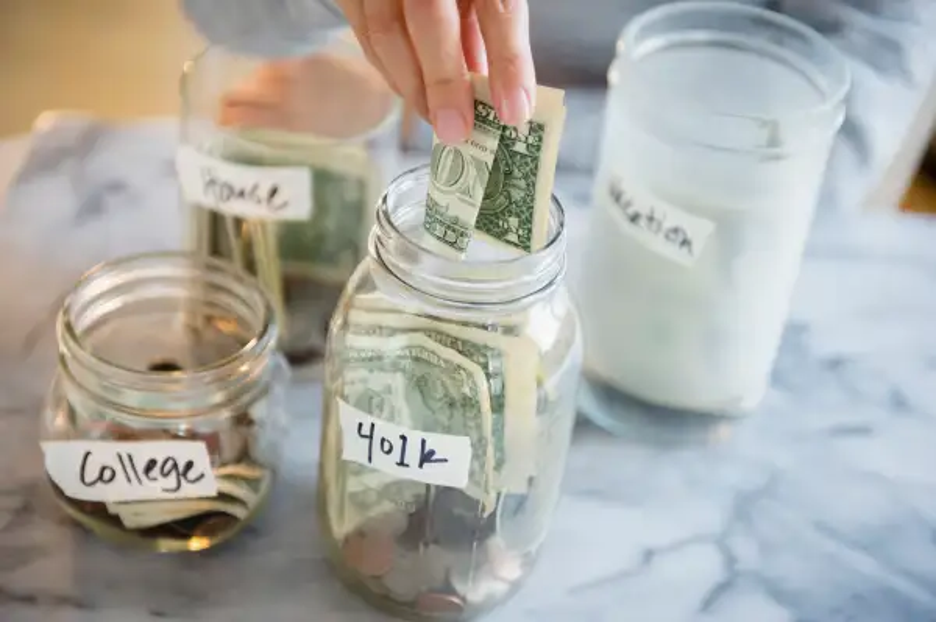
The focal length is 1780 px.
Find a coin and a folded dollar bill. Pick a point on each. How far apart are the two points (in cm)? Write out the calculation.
Coin: pixel (479, 586), depth ≈ 67.0 cm
Folded dollar bill: pixel (495, 178), depth ≈ 62.6 cm
Difference across the image ≈ 15.1 cm
Depth difference = 67.0 - 62.6 = 4.4 cm
Total distance = sqrt(difference across the image^2 + depth difference^2) = sqrt(15.1^2 + 4.4^2) = 15.7 cm
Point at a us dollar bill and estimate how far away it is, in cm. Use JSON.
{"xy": [499, 378], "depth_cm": 63.7}
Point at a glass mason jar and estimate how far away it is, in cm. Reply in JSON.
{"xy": [286, 173], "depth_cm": 74.5}
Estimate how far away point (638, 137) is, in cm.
70.9
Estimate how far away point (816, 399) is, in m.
0.798
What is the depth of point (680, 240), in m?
0.706
